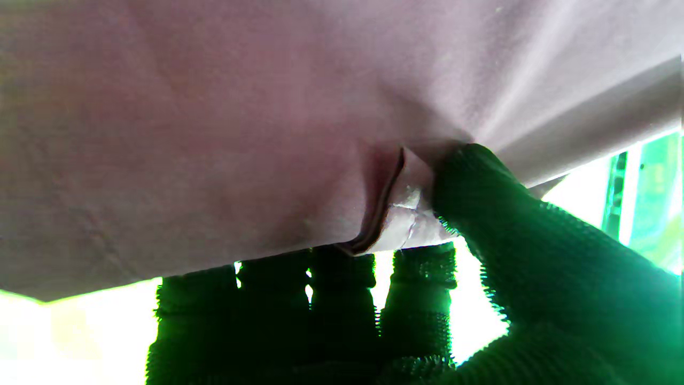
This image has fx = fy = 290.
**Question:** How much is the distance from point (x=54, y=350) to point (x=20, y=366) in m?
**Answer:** approximately 0.030 m

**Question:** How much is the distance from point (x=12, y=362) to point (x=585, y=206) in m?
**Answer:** approximately 1.118 m

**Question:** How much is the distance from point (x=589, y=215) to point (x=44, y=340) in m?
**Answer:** approximately 1.105 m

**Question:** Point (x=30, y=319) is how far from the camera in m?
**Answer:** approximately 0.303 m

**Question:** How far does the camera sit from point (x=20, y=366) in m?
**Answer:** approximately 0.296 m

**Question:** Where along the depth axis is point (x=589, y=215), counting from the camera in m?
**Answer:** approximately 0.779 m

